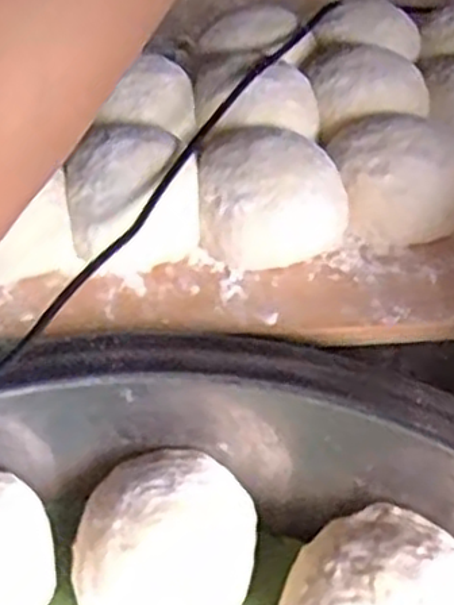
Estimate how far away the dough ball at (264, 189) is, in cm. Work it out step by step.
Endpoints: (198, 198), (347, 198)
True span: about 8.7 cm
Span in the image = 347 - 198 = 149 px
Focal length: about 850 px
Distance from the camera = focal length * true span / span in the image = 850 * 8.7 / 149 = 49.6 cm
